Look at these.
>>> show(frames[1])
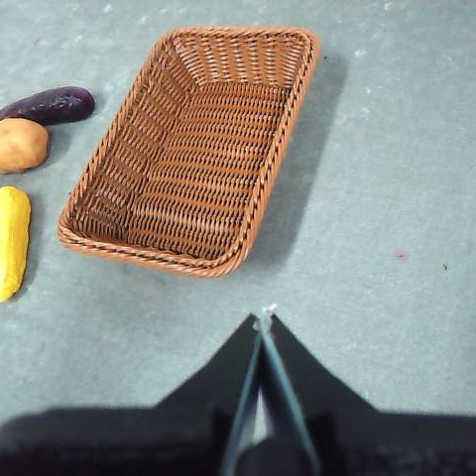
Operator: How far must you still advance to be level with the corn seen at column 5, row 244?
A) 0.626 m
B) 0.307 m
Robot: B
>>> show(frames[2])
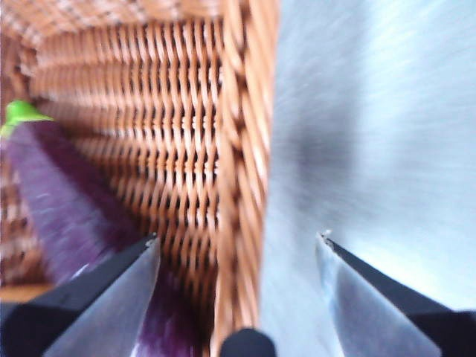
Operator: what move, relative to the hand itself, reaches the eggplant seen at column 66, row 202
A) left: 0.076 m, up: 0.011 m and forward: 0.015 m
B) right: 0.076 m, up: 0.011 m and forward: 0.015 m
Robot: A
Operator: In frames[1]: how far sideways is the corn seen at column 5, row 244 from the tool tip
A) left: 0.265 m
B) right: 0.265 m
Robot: A
